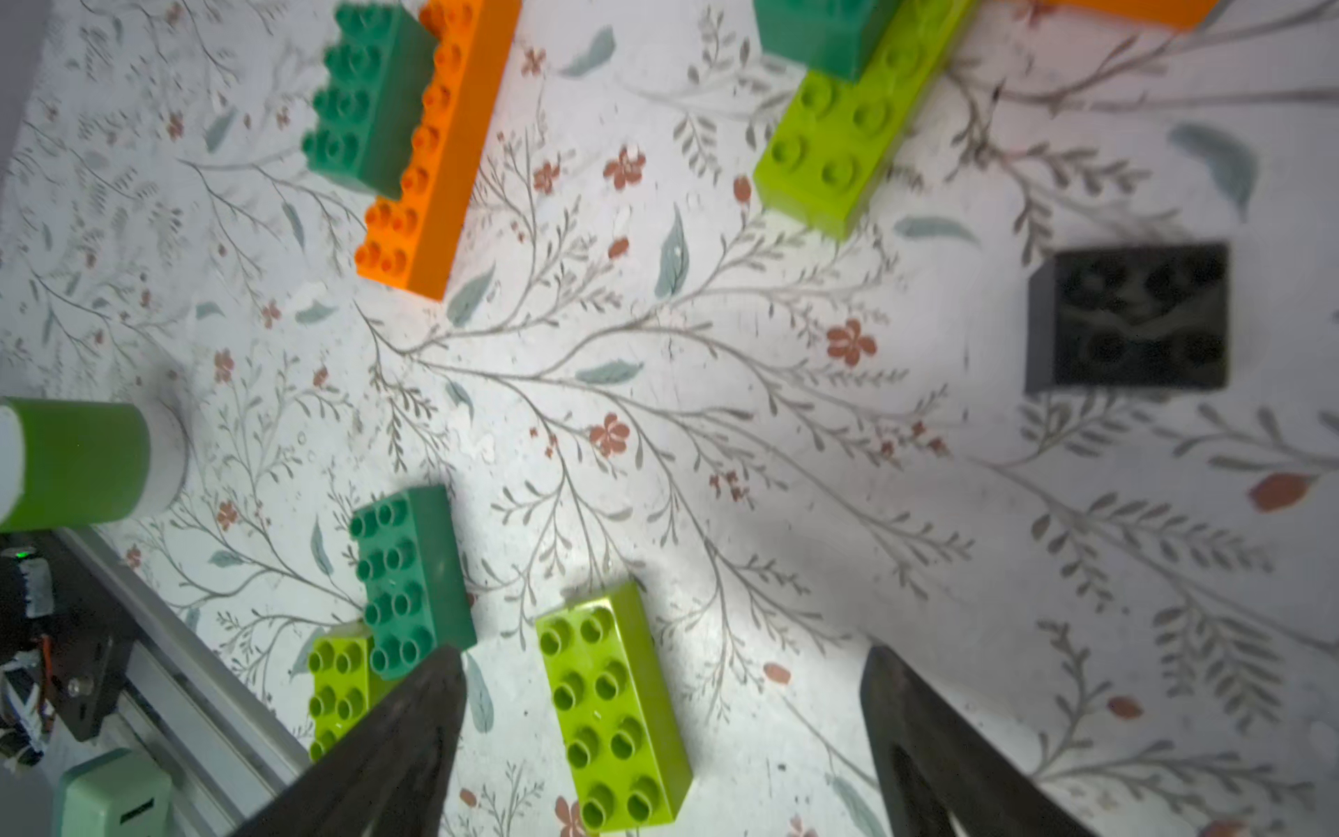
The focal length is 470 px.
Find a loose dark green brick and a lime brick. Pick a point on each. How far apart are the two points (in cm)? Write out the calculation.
Loose dark green brick: at (409, 580), depth ~ 18.2 cm
Lime brick: at (611, 697), depth ~ 14.3 cm
Offset in the image plane ~ 8.6 cm
Depth offset = 18.2 - 14.3 = 3.9 cm
Straight-line distance = sqrt(offset in the image plane**2 + depth offset**2) = sqrt(8.6**2 + 3.9**2) = 9.4 cm
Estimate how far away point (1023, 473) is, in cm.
13.1
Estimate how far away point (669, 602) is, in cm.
16.5
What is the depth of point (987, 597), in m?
0.13
